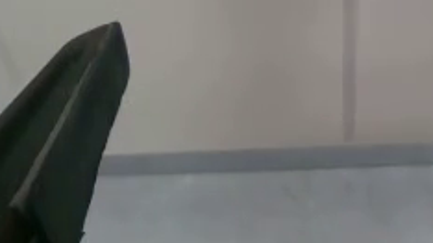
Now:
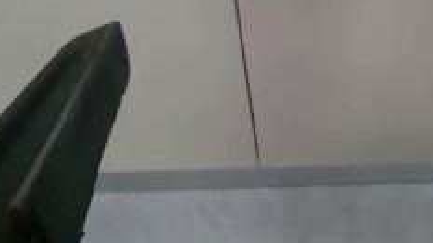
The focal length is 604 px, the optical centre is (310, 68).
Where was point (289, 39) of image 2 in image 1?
[397, 17]
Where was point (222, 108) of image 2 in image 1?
[324, 86]
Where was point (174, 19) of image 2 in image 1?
out of view
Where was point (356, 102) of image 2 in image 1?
out of view
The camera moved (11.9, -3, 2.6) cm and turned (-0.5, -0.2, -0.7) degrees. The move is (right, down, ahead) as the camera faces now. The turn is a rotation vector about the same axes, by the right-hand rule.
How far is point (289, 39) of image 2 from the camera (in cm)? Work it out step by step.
In image 1: (397, 17)
Lens distortion: small
Corrected for the turn = (397, 17) rotated by (0.5, 0.2, 0.7) degrees = (400, 13)
Shift in x = 400 - 289 = 111 px
Pixels from centre = 400 - 310 = 90 px
Depth = (focal length × move right - pixels from centre × move ahead) / shift = (604 × 11.9 - 90 × 2.6) / 111 = (7187.6 - 234) / 111 = 6953.6 / 111 = 62.6 cm
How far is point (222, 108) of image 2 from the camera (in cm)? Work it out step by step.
In image 1: (324, 86)
Lens distortion: small
Corrected for the turn = (324, 86) rotated by (0.5, 0.2, 0.7) degrees = (326, 81)
Shift in x = 326 - 222 = 104 px
Pixels from centre = 326 - 310 = 16 px
Depth = (focal length × move right - pixels from centre × move ahead) / shift = (604 × 11.9 - 16 × 2.6) / 104 = (7187.6 - 41.6) / 104 = 7146 / 104 = 68.7 cm
